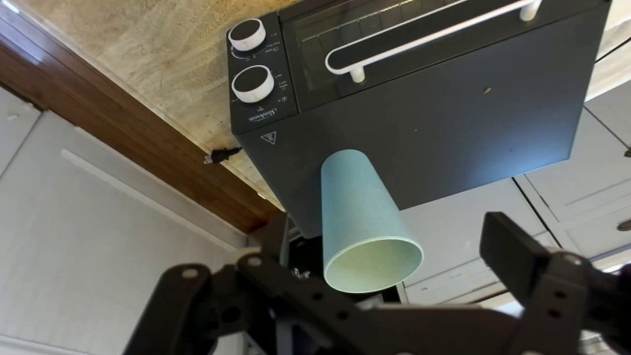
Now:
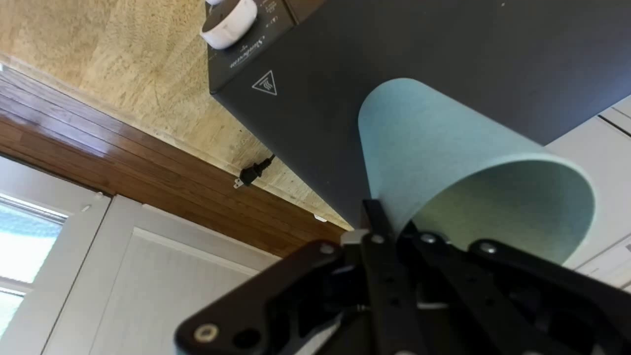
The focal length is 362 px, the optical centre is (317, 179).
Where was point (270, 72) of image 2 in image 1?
[274, 132]
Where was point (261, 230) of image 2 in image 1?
[192, 179]
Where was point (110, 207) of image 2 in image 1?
[39, 122]
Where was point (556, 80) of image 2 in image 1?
[438, 172]
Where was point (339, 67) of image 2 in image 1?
[316, 139]
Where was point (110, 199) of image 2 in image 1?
[40, 113]
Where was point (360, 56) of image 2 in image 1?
[331, 136]
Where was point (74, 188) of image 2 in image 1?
[1, 92]
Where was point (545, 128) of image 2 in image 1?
[426, 195]
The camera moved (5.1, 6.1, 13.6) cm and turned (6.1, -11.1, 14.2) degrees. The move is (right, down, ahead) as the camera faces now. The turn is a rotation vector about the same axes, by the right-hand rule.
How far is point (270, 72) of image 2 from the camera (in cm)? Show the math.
Match in image 1: (274, 132)
Lens distortion: small
Corrected for the turn = (274, 132) rotated by (-6.1, 11.1, -14.2) degrees = (338, 174)
Parallax in y = 174 − 72 = 102 px
Pixels from centre = 174 − 179 = -5 px
Depth = (focal length × move down − pixels from centre × move ahead) ÷ parallax = (362 × 6.1 − (-5) × 13.6) ÷ 102 = (2208.2 − (-68)) ÷ 102 = 2276.2 ÷ 102 = 22.3 cm
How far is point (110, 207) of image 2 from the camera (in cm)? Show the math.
Match in image 1: (39, 122)
Lens distortion: small
Corrected for the turn = (39, 122) rotated by (-6.1, 11.1, -14.2) degrees = (137, 219)
Parallax in x = 137 − 110 = 27 px
Pixels from centre = 137 − 317 = -180 px
Depth = (focal length × move right − pixels from centre × move ahead) ÷ parallax = (362 × 5.1 − (-180) × 13.6) ÷ 27 = (1846.2 − (-2448)) ÷ 27 = 4294.2 ÷ 27 = 159.0 cm
